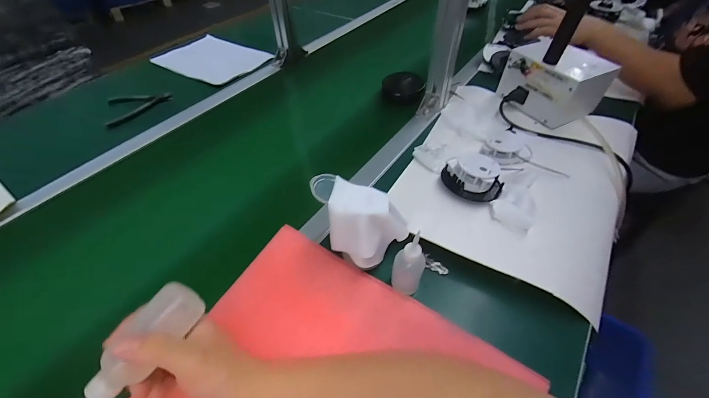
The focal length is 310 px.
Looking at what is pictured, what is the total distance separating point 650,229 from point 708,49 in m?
0.918

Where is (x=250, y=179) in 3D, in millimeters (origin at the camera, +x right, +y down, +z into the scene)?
(-292, -56, 873)

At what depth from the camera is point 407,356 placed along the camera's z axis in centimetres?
30.6

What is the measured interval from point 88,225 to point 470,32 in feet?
4.377

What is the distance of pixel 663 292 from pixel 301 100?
157.8 centimetres

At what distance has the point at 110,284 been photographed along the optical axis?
610 mm

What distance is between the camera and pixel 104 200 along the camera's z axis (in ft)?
2.062

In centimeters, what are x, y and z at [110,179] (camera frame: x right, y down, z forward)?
(-50.1, -4.0, 64.2)

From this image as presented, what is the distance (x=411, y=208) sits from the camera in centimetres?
51.0

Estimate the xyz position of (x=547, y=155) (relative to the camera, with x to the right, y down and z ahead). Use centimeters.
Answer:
(33.0, -7.5, 53.5)

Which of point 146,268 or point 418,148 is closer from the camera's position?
point 418,148

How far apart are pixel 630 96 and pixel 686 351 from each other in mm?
1280

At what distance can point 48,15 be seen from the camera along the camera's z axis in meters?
1.522

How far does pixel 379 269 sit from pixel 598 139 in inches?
17.13

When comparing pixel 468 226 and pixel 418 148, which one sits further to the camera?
pixel 418 148

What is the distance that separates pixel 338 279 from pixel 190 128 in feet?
1.916

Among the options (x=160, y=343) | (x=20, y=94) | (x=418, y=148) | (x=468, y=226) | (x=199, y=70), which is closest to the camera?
(x=160, y=343)

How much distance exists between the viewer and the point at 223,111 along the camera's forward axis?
2.616ft

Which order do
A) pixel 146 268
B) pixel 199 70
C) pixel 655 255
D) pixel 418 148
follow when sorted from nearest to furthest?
pixel 418 148 < pixel 146 268 < pixel 199 70 < pixel 655 255

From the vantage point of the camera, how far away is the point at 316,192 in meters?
0.365

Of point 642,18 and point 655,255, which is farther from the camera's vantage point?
point 655,255

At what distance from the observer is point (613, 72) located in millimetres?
587

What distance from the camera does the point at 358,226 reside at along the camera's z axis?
357 millimetres
